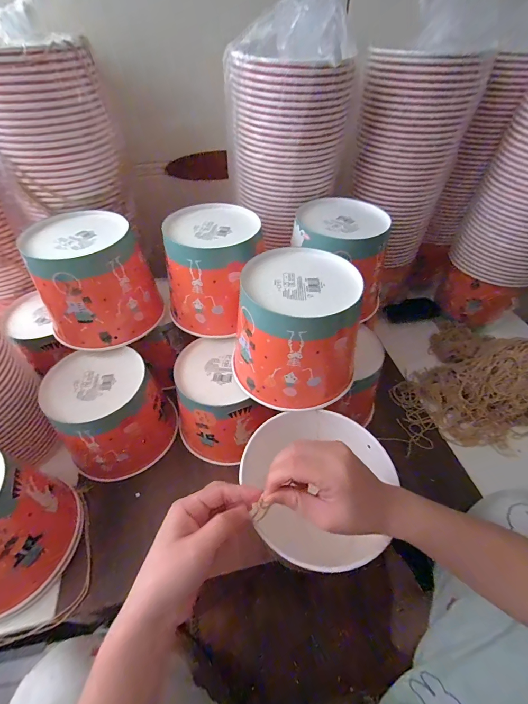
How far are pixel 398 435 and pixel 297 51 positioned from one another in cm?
53.6

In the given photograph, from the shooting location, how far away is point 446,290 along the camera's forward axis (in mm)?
680

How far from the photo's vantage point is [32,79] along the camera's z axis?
36.1 centimetres

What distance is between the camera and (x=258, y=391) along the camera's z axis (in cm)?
38.5

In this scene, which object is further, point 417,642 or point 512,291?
point 512,291

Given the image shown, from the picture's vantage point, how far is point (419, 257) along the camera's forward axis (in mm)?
683

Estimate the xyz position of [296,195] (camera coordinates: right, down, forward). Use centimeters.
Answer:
(4.8, -23.6, 47.5)

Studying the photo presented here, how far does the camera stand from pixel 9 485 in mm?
325

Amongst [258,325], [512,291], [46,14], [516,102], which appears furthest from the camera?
[512,291]

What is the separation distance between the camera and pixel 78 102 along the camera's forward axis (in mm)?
387

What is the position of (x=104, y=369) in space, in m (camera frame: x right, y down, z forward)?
(-0.222, 0.024, 0.440)

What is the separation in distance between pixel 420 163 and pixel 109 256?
495 millimetres

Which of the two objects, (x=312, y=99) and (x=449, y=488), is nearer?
(x=312, y=99)

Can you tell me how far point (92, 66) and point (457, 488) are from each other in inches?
30.14

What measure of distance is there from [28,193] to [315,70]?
40.5 centimetres

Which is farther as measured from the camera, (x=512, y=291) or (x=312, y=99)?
(x=512, y=291)

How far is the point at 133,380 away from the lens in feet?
1.39

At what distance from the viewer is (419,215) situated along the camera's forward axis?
578 mm

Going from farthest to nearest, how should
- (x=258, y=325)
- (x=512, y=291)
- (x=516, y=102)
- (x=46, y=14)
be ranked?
1. (x=512, y=291)
2. (x=516, y=102)
3. (x=46, y=14)
4. (x=258, y=325)

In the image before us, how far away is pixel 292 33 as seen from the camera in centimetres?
33.8

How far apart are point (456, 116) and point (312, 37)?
0.825 feet

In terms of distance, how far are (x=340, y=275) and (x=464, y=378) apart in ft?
1.18

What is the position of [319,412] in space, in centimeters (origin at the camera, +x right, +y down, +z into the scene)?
(6.8, 7.5, 38.9)
